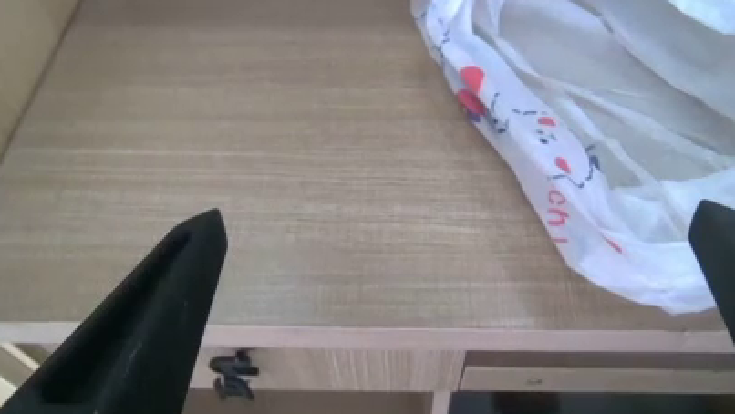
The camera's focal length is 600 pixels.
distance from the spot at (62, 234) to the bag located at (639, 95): 405 mm
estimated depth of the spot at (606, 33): 461 mm
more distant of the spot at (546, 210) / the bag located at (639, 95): the bag located at (639, 95)
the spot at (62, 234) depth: 378 mm
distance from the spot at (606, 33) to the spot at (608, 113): 79 mm
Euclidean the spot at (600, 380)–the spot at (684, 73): 230 mm
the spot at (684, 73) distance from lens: 421 mm
